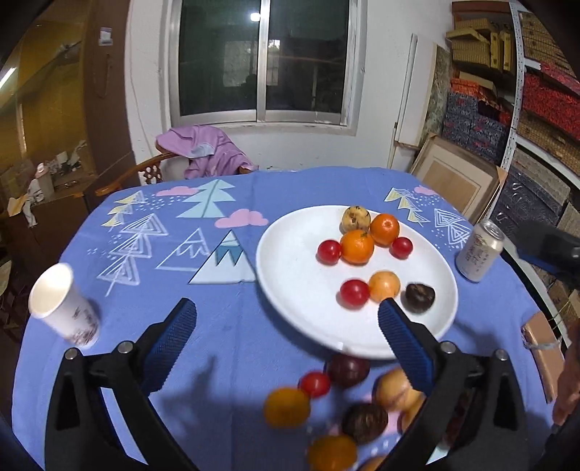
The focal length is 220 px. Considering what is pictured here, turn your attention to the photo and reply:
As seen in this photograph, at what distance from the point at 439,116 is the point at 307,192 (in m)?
1.470

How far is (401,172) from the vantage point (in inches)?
22.01

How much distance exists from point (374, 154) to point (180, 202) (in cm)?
133.4

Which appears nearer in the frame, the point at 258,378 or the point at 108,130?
the point at 258,378

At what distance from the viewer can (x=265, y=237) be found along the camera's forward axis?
0.272 m

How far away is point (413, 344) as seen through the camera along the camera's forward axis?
2.76 inches

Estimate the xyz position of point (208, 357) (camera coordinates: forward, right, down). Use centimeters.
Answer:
(18.7, -7.6, 11.6)

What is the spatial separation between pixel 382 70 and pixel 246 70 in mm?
825

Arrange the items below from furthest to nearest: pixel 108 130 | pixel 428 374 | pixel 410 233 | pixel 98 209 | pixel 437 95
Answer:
pixel 437 95 > pixel 108 130 > pixel 98 209 > pixel 410 233 > pixel 428 374

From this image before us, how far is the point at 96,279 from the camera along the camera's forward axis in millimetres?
239

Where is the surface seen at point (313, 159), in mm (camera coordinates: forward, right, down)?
(1312, 169, -487)

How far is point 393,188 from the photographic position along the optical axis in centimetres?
49.2

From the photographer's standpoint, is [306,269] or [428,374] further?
[306,269]

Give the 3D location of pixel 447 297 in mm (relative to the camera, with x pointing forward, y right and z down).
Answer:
(211, 195, 71)

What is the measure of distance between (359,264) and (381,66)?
53.40 inches

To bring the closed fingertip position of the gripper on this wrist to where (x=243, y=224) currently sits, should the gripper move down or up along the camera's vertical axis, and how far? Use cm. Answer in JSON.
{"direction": "up", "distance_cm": 5.8}

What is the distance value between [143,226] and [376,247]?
39.2 centimetres

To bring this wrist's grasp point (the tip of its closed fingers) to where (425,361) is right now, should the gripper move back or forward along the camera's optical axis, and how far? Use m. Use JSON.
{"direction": "back", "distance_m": 0.071}

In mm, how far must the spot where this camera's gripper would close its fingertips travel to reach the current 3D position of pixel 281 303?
72

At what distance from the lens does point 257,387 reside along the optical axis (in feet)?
0.552

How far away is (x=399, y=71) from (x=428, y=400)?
1580 millimetres

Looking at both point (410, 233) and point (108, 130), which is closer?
point (410, 233)

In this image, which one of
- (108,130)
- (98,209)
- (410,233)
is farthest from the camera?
(108,130)

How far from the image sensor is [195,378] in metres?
0.168

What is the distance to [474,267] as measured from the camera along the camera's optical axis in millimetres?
257

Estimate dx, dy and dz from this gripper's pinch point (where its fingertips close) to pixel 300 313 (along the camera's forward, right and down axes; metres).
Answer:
(0.085, 0.015, 0.040)

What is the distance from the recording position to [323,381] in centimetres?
15.6
